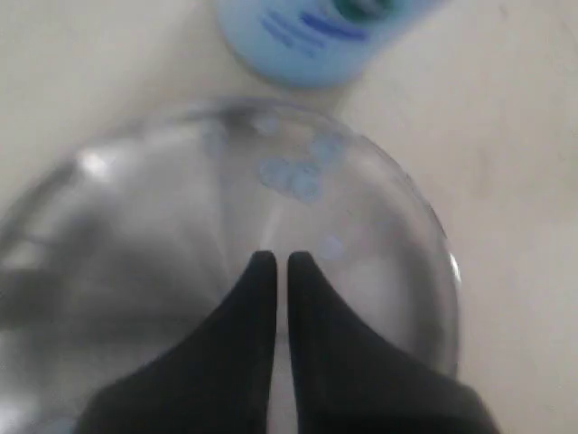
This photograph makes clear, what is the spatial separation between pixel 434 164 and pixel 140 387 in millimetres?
215

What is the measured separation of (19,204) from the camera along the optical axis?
7.28 inches

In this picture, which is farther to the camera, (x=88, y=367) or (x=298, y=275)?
(x=88, y=367)

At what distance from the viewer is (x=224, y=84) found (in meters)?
0.22

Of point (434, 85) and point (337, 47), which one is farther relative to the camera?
point (434, 85)

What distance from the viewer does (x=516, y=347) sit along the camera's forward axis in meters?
0.24

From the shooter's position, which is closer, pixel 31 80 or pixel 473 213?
pixel 31 80

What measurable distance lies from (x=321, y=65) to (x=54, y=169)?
0.12 metres

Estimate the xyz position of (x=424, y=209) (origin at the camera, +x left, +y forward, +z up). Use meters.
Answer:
(-0.073, 0.237, -0.007)

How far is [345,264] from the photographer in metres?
0.22

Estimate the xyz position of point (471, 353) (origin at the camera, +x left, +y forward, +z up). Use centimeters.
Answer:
(-9.5, 23.0, -8.0)

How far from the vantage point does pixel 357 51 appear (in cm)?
17.8

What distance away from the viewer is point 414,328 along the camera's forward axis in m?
0.22

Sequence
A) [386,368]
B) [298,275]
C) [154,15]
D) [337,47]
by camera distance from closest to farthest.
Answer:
1. [386,368]
2. [298,275]
3. [337,47]
4. [154,15]

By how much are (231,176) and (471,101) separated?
15.0cm

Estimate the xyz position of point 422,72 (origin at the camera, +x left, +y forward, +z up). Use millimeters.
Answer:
(-77, 255, 71)

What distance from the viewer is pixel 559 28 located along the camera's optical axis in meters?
0.29

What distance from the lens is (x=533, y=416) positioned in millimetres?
233

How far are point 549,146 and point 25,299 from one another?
287 millimetres

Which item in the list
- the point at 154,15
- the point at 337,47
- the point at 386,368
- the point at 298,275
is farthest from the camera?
the point at 154,15

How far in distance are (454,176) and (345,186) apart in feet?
0.22

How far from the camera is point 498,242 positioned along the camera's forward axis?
0.811ft

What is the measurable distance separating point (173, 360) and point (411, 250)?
178mm
